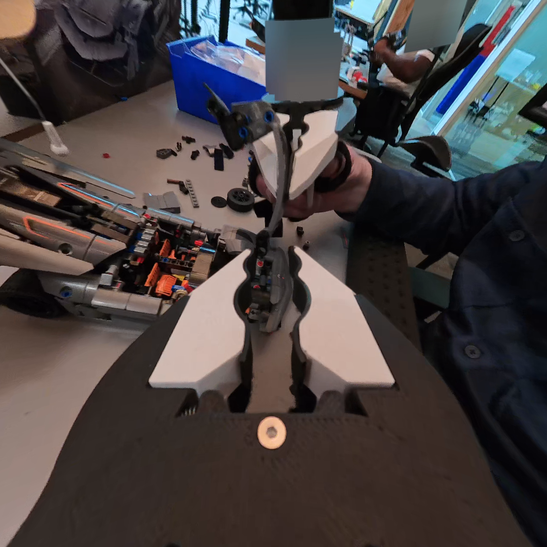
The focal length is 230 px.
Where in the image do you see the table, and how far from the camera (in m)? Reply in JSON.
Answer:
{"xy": [88, 369], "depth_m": 0.192}

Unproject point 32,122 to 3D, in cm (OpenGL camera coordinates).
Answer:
(-37.0, 23.1, -35.2)

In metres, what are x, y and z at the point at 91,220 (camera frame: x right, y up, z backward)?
(-0.150, 0.044, -0.189)

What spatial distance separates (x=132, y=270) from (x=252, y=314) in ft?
0.397

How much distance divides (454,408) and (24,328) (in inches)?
11.63

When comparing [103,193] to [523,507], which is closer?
[523,507]

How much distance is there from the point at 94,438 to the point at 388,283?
13.30 inches

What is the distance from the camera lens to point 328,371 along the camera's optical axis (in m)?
0.065

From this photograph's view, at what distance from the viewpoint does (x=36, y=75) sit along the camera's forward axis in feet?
1.048

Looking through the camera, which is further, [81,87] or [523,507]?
[81,87]

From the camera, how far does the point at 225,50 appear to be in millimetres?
419

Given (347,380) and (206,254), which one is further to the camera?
(206,254)

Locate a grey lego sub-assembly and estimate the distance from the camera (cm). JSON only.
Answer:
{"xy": [268, 293], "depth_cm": 22.6}

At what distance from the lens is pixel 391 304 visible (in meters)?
0.299

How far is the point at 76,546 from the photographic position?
0.119 ft

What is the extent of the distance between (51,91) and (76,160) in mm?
114

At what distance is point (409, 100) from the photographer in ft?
4.800

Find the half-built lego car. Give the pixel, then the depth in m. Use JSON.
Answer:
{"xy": [97, 242], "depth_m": 0.182}

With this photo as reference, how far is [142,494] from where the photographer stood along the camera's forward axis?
4.1 centimetres

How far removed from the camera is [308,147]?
0.145 m
